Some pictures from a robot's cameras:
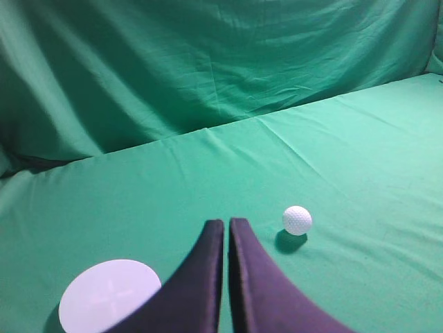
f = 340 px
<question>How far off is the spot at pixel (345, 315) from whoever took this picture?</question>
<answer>371 mm</answer>
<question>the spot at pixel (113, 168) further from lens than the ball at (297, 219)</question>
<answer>yes</answer>
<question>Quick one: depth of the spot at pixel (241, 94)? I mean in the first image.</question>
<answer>835 mm</answer>
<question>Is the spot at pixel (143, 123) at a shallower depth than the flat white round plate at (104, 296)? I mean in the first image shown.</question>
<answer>no</answer>
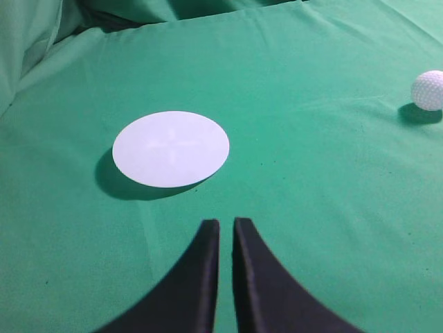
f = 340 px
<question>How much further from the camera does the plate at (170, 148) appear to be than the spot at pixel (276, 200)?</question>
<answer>57 mm</answer>
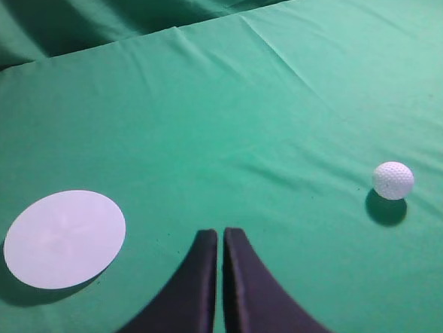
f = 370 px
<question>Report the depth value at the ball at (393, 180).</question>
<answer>384 mm</answer>
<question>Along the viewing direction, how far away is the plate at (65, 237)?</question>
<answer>385 mm</answer>
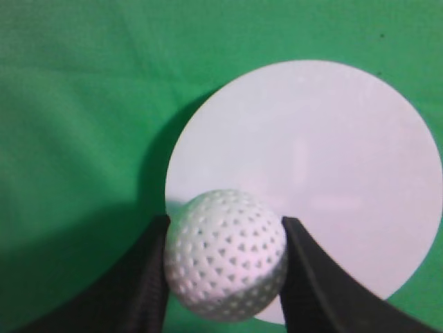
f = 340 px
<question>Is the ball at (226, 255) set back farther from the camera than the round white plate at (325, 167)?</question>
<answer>no</answer>
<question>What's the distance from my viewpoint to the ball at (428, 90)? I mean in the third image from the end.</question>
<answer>331 mm</answer>
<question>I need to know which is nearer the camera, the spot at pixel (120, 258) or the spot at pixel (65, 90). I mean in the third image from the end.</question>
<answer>the spot at pixel (120, 258)</answer>
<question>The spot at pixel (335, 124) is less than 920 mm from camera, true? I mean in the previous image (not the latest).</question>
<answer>yes</answer>
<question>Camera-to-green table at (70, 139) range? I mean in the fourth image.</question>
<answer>192 mm</answer>
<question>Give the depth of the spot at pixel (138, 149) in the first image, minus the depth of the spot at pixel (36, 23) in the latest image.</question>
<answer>575 mm</answer>
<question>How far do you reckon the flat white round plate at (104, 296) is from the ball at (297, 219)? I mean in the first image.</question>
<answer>261 mm</answer>
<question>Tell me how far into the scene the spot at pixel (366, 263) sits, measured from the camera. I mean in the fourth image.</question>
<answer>159 mm</answer>
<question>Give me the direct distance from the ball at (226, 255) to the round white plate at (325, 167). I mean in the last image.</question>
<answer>80 mm</answer>
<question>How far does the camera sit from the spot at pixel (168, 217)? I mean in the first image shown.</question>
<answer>546 mm</answer>
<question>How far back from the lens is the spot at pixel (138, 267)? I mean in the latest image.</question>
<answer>84 mm</answer>
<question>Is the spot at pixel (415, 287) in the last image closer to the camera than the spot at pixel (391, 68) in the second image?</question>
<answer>yes</answer>
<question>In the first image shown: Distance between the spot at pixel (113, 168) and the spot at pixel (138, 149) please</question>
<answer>80 mm</answer>
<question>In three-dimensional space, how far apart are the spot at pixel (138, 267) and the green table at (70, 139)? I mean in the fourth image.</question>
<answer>131 mm</answer>
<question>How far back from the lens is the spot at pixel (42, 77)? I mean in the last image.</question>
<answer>190 mm</answer>
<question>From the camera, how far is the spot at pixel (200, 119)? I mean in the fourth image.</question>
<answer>157 mm</answer>
